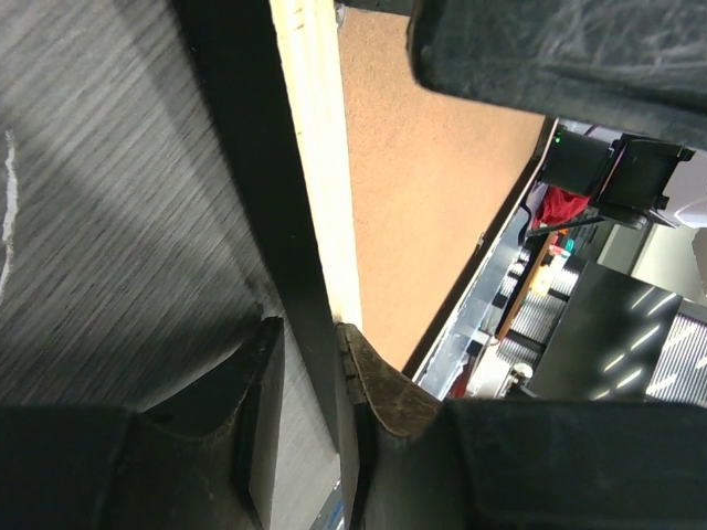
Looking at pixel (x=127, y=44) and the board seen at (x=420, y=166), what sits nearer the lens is pixel (x=127, y=44).
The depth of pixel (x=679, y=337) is 355.5 cm.
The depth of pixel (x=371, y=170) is 16.5 cm.
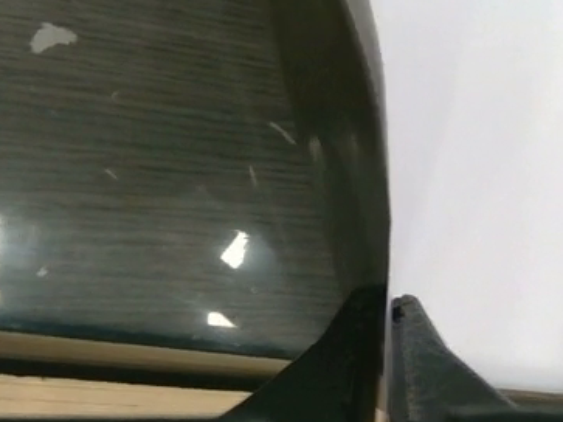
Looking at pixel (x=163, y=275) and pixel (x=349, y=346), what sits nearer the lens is pixel (x=349, y=346).
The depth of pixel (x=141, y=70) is 18.5 cm.
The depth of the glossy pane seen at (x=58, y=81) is 18.1 cm.
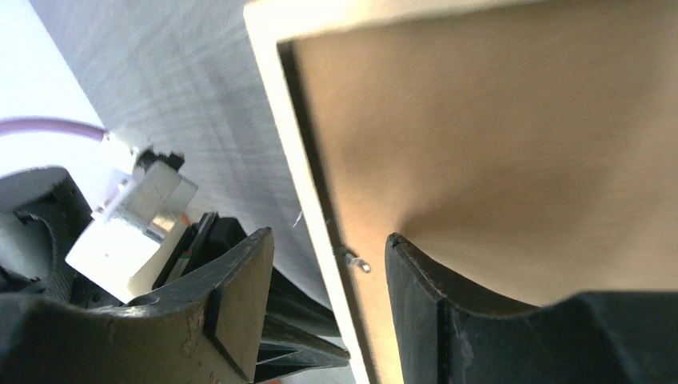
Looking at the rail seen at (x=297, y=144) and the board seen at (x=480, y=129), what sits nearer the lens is the board.
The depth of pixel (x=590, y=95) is 8.3 cm.
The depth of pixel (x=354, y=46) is 12.2 cm.
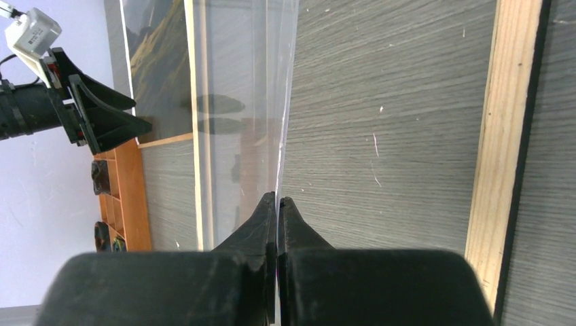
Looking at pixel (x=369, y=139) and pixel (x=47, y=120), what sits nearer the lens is pixel (x=369, y=139).
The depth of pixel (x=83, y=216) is 77.1 cm.
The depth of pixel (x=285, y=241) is 8.6 cm.
